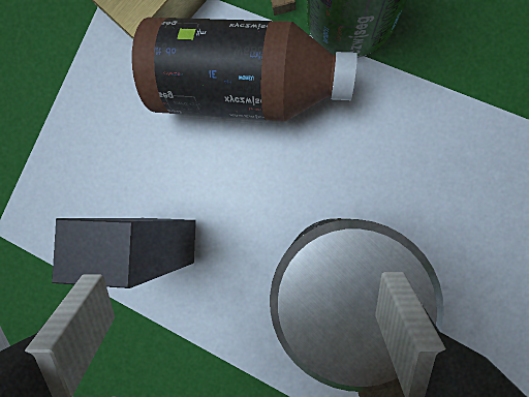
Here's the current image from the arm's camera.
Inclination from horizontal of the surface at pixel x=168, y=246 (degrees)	90
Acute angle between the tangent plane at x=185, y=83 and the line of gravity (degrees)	52
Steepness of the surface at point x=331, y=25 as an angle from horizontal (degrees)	90
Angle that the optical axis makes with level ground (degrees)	82
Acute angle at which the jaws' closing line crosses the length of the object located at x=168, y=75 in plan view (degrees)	7
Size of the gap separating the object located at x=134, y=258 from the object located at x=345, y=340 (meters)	0.072
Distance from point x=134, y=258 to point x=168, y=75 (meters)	0.115
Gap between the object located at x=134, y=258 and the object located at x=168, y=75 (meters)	0.075
